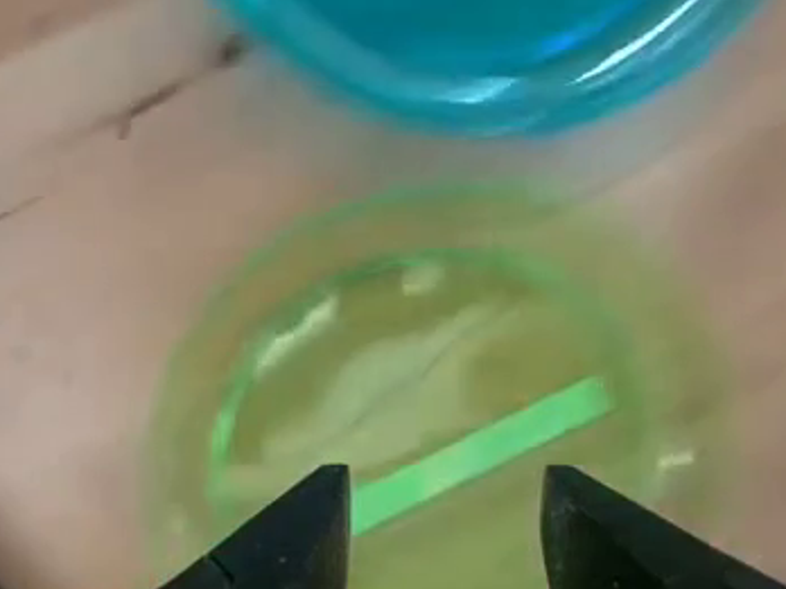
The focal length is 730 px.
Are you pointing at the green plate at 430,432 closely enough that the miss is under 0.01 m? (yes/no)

No

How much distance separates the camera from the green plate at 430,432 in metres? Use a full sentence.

The green plate at 430,432 lies at roughly 0.20 m from the camera.

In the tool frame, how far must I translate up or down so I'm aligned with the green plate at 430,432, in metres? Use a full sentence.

The up/down offset of the green plate at 430,432 from the tool axis, in the end effector's frame, is 0.03 m down.

